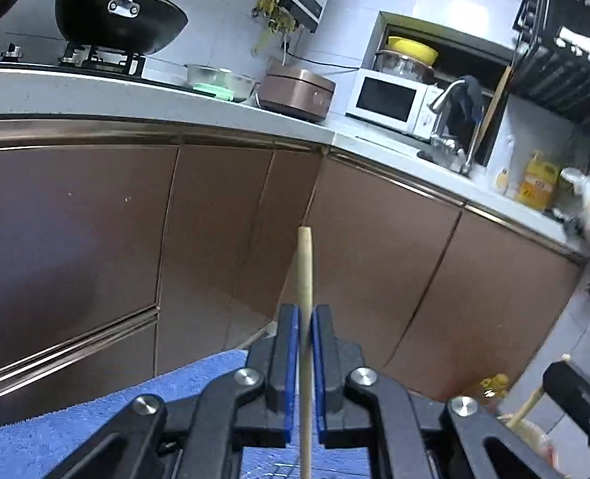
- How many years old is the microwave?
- Can't tell from the photo
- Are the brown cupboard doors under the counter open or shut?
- Shut
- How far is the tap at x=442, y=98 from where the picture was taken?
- 1018 millimeters
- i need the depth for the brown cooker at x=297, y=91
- 1223 millimeters
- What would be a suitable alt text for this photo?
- A robot gripper holds a wooden stick upright in a kitchen with brown cabinets.
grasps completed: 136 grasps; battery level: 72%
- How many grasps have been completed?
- 136 grasps
